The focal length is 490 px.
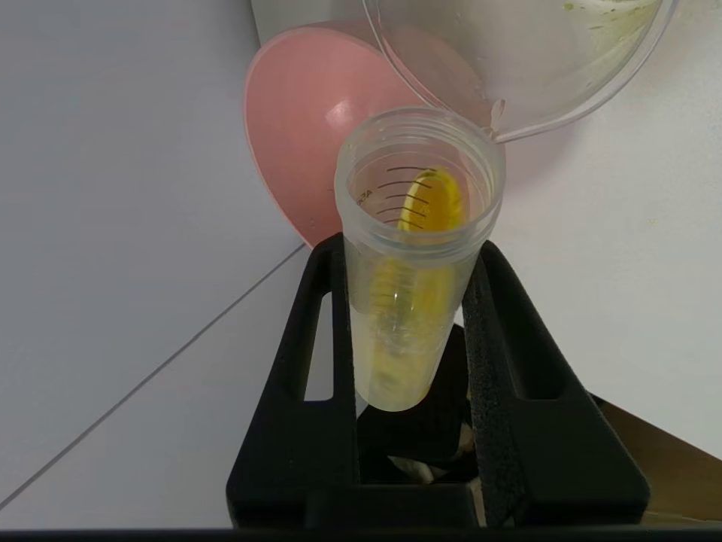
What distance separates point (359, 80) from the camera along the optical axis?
0.268 m

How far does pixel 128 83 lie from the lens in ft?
0.885

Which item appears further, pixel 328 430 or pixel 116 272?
pixel 116 272

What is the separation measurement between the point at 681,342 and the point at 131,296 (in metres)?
0.342

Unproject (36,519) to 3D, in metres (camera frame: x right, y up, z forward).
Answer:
(-0.221, -0.169, 0.330)

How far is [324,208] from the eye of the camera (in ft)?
1.013

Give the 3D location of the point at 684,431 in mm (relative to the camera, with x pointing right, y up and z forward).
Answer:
(212, -105, 314)

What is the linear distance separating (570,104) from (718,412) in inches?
10.30

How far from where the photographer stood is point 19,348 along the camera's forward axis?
0.914 feet

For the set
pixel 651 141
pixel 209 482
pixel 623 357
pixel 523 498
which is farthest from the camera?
pixel 209 482

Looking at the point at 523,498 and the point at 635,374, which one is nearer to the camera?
the point at 523,498

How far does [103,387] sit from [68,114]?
0.606ft

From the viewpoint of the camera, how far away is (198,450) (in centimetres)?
45.1

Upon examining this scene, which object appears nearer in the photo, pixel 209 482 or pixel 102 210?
pixel 102 210

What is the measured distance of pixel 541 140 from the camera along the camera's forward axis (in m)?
0.252

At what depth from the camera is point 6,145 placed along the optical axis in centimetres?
23.3

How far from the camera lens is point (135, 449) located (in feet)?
1.255

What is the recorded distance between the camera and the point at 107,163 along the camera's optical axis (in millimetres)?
278

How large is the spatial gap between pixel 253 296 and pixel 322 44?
0.257m

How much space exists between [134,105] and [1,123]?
0.069 metres

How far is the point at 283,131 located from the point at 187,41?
8.1 cm

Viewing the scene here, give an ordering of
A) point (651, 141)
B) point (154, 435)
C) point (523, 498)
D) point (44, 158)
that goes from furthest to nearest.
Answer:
point (154, 435) → point (44, 158) → point (651, 141) → point (523, 498)

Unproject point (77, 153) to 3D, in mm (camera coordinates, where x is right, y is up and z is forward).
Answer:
(-154, 64, 262)
